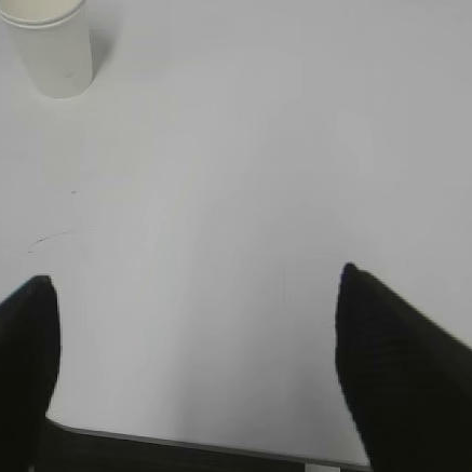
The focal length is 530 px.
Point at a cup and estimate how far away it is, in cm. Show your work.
Pixel: (46, 29)
Endpoints: (15, 47), (86, 12)
Size in the image = sqrt((86 - 15)^2 + (47 - 12)^2) = 79 px
Real size ≈ 6.2 cm
Depth = focal length * real size / size in the image = 530 * 6.2 / 79 = 41.6 cm
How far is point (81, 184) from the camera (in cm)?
41.1
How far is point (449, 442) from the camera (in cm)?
7.3
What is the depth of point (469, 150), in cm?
43.0
